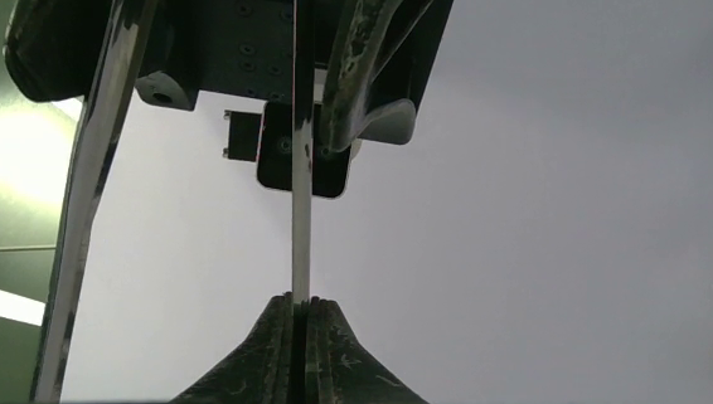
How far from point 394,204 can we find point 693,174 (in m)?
0.330

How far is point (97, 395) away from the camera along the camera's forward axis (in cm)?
67.6

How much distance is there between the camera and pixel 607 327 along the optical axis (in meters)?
0.582

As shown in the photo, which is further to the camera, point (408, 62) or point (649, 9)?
point (649, 9)

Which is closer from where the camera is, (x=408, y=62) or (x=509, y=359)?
(x=408, y=62)

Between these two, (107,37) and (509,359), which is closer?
(107,37)

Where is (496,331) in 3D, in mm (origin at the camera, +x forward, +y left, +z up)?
(606, -155, -145)

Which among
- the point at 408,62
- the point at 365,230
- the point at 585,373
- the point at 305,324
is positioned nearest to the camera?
the point at 305,324

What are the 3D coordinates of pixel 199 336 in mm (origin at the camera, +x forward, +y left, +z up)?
(676, 203, -174)

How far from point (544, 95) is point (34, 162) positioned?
0.891m

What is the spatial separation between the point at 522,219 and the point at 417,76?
495mm

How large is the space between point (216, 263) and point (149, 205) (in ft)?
0.489

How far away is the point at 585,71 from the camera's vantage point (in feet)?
2.289

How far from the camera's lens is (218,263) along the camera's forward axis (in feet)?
2.328

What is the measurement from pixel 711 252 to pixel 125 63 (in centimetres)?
63.5

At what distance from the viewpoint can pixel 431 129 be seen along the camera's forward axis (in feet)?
2.348

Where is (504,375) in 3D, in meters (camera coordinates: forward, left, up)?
(0.587, -0.160, -0.189)

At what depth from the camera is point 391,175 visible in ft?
2.307

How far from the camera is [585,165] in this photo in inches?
25.75

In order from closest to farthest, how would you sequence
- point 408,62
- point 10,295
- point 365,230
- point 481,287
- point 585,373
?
point 408,62 → point 585,373 → point 481,287 → point 365,230 → point 10,295

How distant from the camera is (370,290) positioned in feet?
2.139

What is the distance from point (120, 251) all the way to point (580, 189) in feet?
2.004

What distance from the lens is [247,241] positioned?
71.2 centimetres
